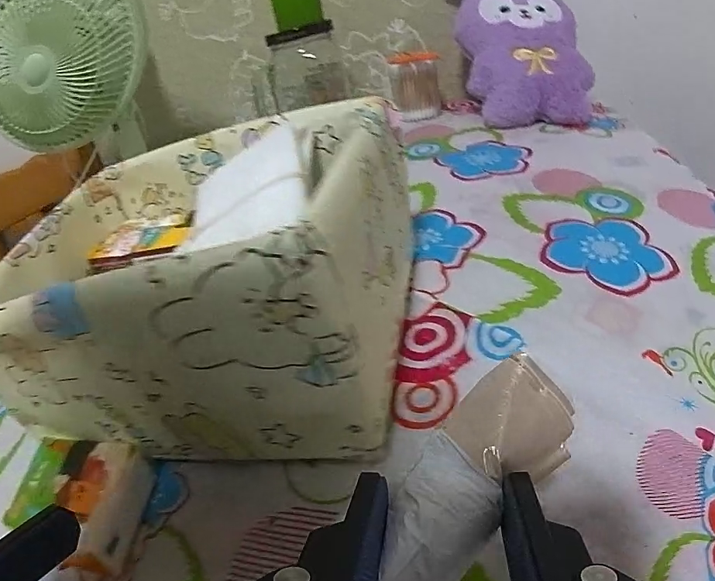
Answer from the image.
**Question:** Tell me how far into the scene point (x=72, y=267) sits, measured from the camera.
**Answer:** Roughly 24.6 centimetres.

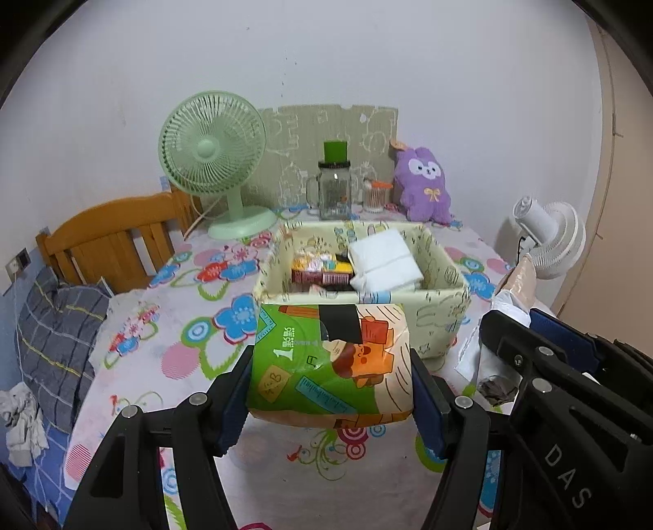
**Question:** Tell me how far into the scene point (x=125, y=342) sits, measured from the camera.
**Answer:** Roughly 27.4 centimetres.

